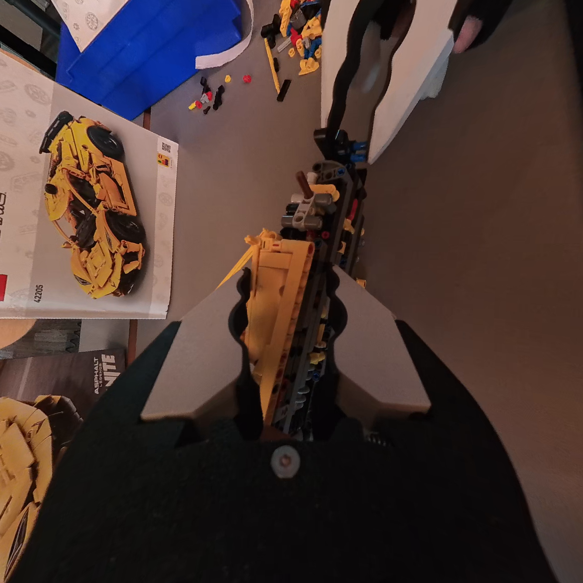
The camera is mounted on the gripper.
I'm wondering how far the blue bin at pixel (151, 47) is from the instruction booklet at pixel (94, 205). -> Close to 23.6cm.
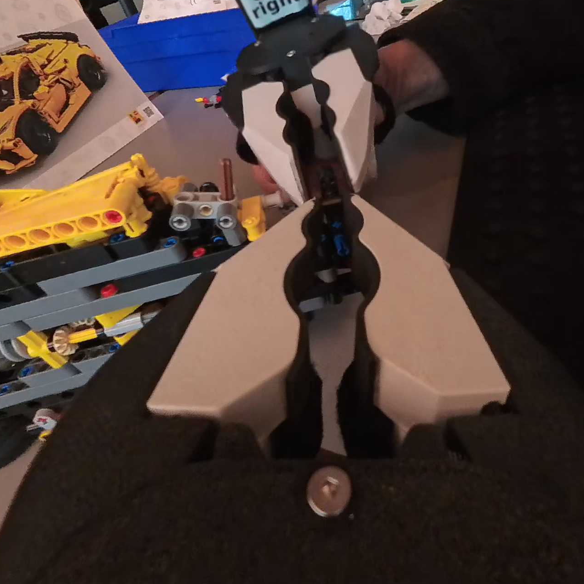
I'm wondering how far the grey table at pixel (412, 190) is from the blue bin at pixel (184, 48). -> Close to 45.8cm.
